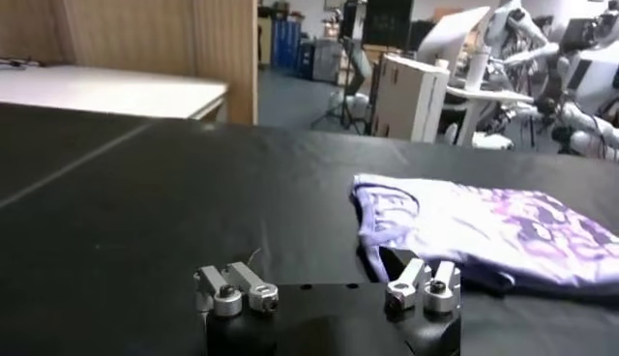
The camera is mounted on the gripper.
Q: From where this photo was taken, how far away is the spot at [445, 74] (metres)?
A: 1.322 m.
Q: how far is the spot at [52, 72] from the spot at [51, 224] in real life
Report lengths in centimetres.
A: 108.4 cm.
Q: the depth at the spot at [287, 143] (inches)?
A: 25.1 in.
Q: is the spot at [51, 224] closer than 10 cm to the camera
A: No.
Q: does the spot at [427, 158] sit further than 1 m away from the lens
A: No.
